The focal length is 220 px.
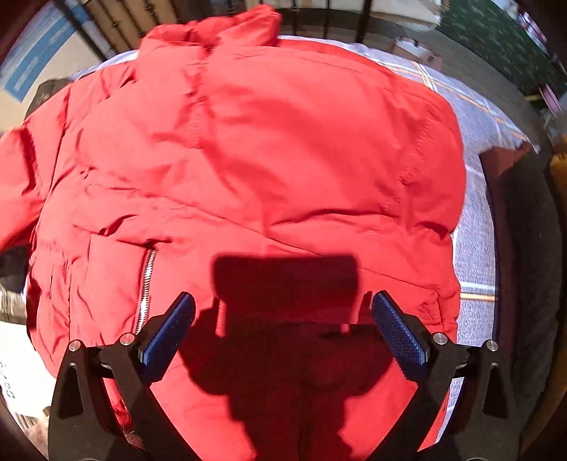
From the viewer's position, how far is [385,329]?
90 mm

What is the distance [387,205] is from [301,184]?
67 millimetres

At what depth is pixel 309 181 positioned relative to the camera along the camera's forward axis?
0.15 m

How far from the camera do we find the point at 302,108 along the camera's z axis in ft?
0.43

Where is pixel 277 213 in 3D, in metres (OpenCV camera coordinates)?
(-0.003, -0.013, 0.159)

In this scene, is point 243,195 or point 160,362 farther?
point 243,195

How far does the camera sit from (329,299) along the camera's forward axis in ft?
0.49

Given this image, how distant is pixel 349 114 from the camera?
127 millimetres

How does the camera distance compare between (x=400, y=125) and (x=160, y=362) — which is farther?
(x=400, y=125)

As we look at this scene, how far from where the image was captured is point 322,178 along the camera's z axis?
0.489 feet

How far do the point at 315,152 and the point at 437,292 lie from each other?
151 millimetres

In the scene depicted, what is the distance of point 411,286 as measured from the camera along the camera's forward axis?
147 millimetres

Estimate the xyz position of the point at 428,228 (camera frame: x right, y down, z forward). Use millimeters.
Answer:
(125, -2, 154)

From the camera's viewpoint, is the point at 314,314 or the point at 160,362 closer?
the point at 160,362

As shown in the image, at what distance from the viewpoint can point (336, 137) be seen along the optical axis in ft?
0.45

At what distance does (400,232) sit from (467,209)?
15.7 centimetres

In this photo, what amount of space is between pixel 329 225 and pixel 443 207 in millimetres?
102
